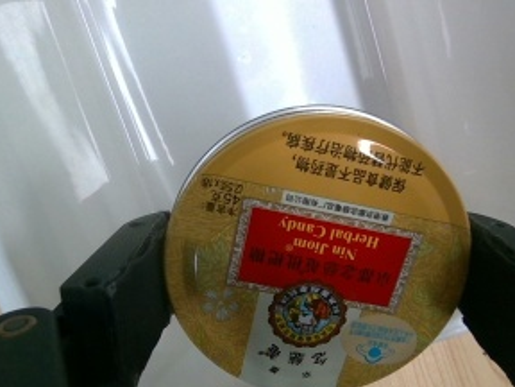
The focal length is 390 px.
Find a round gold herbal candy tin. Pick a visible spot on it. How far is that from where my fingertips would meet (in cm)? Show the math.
Where the fingertips would meet: at (310, 237), depth: about 11.2 cm
Round gold herbal candy tin: at (319, 242), depth: about 7.4 cm
Ahead = object depth - fingertip depth = 7.4 - 11.2 = -3.8 cm
Right of the fingertips: about -0.1 cm
Down from the fingertips: about -0.1 cm
Straight-line distance = sqrt(ahead^2 + right^2 + down^2) = sqrt((-3.8)^2 + (-0.1)^2 + (-0.1)^2) = 3.8 cm
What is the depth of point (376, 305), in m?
0.079
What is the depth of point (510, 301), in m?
0.071
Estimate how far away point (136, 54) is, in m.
0.208
